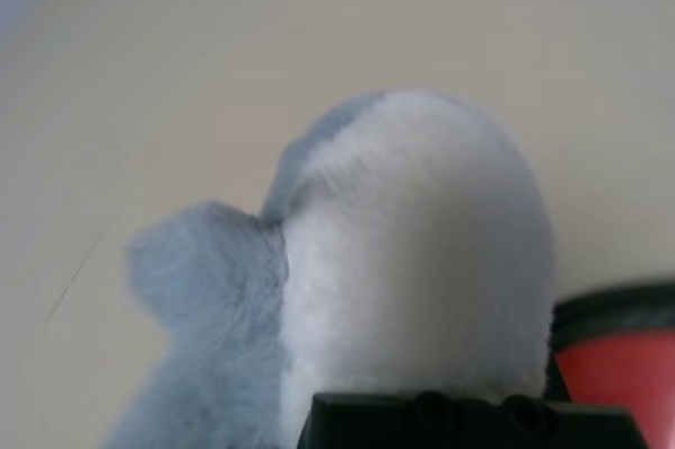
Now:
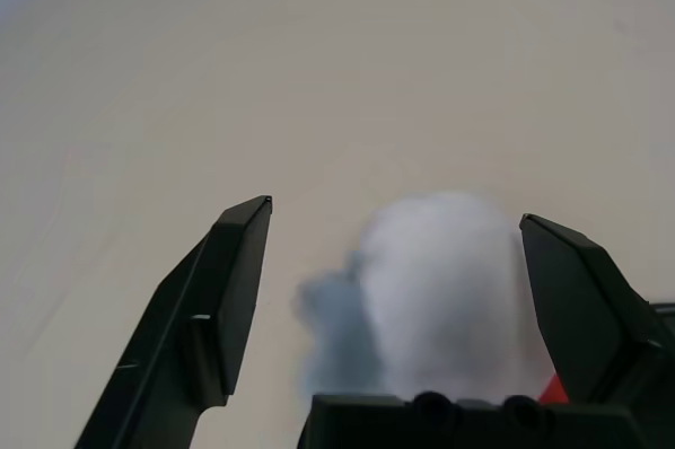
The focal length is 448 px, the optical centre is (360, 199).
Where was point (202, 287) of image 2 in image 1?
on the gripper
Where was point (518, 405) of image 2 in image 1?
on the gripper
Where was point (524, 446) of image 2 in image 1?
on the gripper
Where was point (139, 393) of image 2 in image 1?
on the gripper
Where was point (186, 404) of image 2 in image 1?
on the gripper
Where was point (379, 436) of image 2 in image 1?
on the gripper
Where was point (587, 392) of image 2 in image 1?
on the gripper
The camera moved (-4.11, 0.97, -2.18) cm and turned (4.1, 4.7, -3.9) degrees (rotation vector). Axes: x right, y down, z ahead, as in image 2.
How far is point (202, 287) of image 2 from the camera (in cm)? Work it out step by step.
In image 1: it moves with the camera, so can't triangulate
Estimated depth ≈ 8.3 cm
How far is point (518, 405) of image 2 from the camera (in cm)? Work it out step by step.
In image 1: it moves with the camera, so can't triangulate
Estimated depth ≈ 6.1 cm
